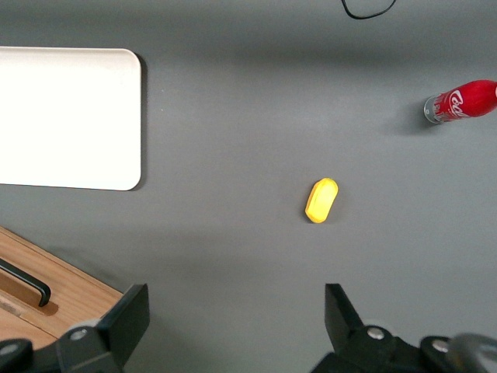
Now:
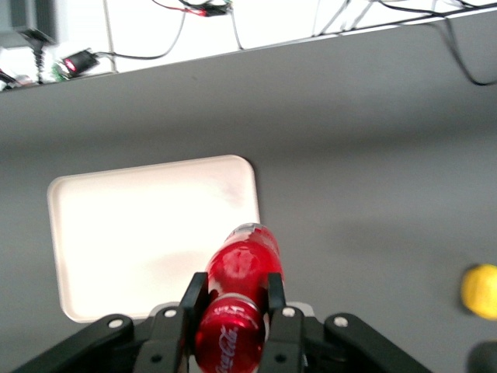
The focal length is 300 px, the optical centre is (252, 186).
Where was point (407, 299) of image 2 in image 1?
[258, 200]
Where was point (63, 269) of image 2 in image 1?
out of view
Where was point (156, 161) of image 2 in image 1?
[59, 44]
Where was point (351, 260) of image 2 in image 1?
[216, 159]
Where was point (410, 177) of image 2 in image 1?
[278, 93]
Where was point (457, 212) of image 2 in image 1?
[313, 130]
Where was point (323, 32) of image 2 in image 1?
out of view
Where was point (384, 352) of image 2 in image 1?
on the gripper
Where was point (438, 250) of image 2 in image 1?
[291, 161]
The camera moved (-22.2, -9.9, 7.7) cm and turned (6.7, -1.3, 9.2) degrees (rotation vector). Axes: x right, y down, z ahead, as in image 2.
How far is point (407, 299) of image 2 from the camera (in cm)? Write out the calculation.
Same point in image 1: (258, 200)
Lens distortion: small
With the camera's turn undone = (258, 200) rotated by (-6.7, 1.3, -9.2) degrees = (270, 234)
Shift in x = 270 - 407 = -137 px
Pixels from centre = 270 - 252 = 18 px
Depth = (focal length * move right - pixels from centre * move ahead) / shift = (300 * (-22.2) - 18 * 7.7) / (-137) = (-6660 - 138.6) / (-137) = -6798.6 / (-137) = 49.6 cm
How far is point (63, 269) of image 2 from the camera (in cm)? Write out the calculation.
Same point in image 1: out of view, so can't triangulate
Depth by eye ≈ 54.2 cm
